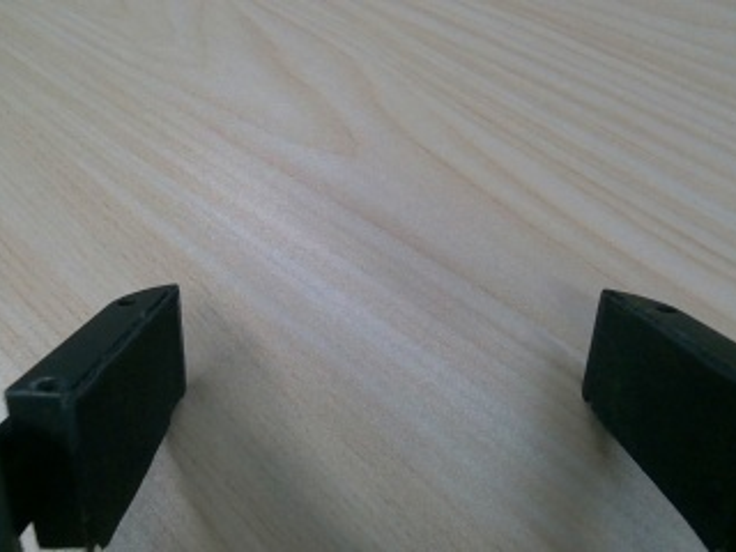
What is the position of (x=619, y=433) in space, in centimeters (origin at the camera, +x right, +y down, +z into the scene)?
(4.1, 2.6, 8.4)

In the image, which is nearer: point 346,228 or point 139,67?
point 346,228

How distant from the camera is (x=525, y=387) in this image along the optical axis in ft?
0.34

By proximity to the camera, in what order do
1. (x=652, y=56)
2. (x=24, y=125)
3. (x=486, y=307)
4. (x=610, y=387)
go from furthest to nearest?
(x=652, y=56) → (x=24, y=125) → (x=486, y=307) → (x=610, y=387)

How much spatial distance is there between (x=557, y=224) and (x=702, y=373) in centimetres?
6.1

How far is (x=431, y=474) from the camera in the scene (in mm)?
95

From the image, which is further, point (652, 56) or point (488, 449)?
point (652, 56)

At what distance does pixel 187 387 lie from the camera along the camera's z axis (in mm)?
101

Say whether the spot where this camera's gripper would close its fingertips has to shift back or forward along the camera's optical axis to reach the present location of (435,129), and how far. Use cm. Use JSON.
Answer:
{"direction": "forward", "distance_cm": 2.5}

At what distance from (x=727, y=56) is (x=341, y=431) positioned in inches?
6.30

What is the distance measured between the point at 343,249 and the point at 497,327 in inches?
1.52

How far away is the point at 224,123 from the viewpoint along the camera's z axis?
0.446 ft

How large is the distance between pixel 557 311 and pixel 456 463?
0.04m

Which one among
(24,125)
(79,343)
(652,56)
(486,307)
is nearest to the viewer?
(79,343)

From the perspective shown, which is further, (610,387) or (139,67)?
(139,67)

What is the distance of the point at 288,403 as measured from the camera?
10.0 cm

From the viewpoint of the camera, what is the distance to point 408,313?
0.11 metres

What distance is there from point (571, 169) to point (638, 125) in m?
0.03

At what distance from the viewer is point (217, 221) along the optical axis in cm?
12.0

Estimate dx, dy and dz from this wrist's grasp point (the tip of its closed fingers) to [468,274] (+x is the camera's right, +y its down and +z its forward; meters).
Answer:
(0.021, -0.007, 0.003)

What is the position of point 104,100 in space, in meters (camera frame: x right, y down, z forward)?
(-0.076, -0.051, 0.138)

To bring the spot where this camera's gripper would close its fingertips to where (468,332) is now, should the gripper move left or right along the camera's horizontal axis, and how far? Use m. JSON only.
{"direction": "right", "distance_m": 0.020}

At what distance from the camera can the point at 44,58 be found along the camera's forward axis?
0.479ft

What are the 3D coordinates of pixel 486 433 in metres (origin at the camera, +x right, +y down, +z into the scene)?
(0.023, 0.031, 0.099)

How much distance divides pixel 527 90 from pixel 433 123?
3.1 cm

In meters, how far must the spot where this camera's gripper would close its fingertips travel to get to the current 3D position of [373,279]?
0.006

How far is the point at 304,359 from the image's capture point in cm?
10.4
